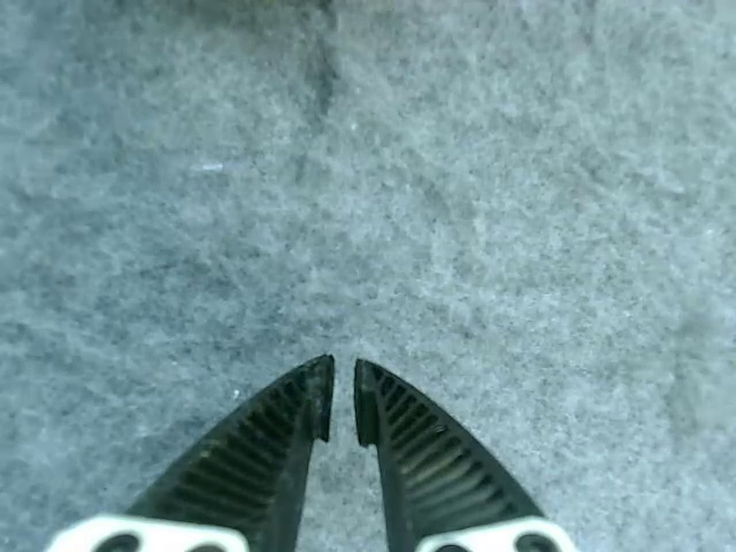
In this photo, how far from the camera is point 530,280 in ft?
0.458

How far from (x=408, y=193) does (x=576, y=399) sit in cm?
7.1

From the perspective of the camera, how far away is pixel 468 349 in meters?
0.135

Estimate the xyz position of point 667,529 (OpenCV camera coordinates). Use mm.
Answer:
(77, 69, 140)

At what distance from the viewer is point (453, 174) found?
0.138 metres

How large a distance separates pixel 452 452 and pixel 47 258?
10.0 centimetres

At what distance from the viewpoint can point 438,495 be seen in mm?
83

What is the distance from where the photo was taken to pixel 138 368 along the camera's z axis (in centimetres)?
12.1

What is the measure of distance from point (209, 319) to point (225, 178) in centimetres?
3.5

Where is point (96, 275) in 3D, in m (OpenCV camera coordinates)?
(-0.067, 0.000, 0.121)

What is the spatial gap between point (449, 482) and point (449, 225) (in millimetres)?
70

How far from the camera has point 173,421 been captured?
12.2 cm

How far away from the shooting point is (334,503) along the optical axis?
4.98 inches

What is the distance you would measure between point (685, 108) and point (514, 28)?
56 mm

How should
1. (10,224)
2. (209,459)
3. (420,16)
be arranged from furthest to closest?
1. (420,16)
2. (10,224)
3. (209,459)

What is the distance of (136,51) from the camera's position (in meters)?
0.128

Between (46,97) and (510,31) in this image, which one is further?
(510,31)

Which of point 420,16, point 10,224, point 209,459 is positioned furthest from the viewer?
point 420,16

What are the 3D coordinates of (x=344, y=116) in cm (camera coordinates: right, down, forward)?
(-1.0, -4.1, 13.5)

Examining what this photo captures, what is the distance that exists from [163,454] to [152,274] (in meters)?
0.042

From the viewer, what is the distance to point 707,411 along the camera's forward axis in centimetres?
14.5

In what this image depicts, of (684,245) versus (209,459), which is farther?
(684,245)

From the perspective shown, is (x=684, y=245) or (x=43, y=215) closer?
(x=43, y=215)
